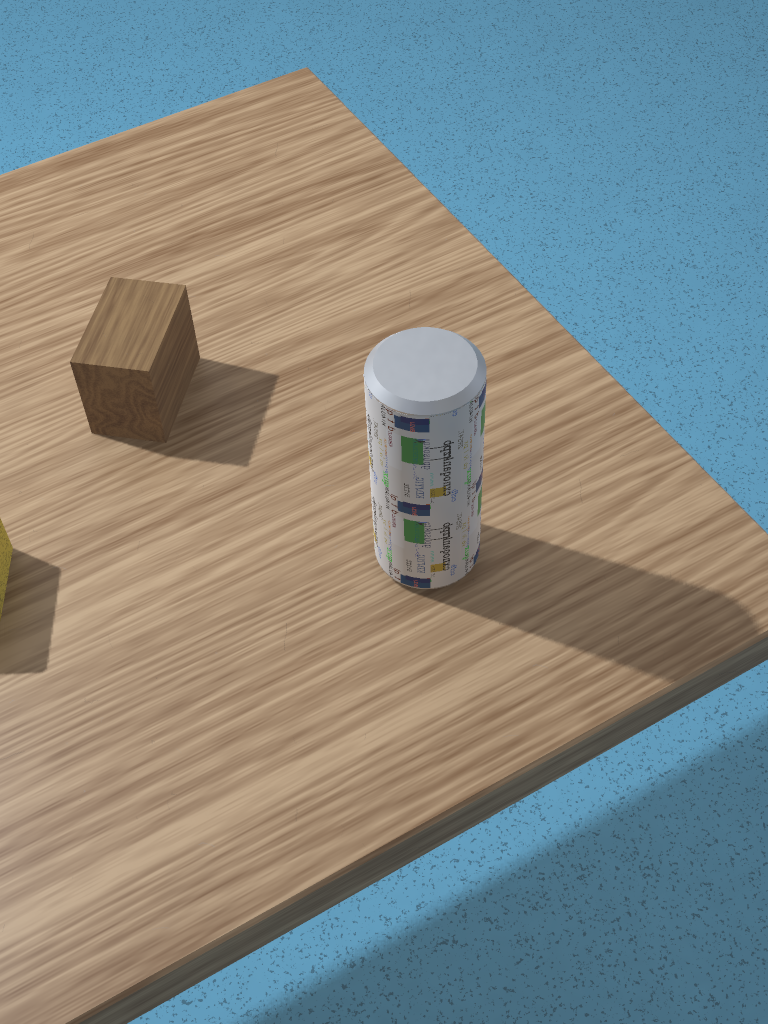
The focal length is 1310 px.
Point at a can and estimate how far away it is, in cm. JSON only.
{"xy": [426, 454], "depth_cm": 56.7}
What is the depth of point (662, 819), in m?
1.369
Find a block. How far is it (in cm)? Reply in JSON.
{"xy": [136, 359], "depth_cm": 68.1}
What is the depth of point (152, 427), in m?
0.710
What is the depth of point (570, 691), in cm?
61.2
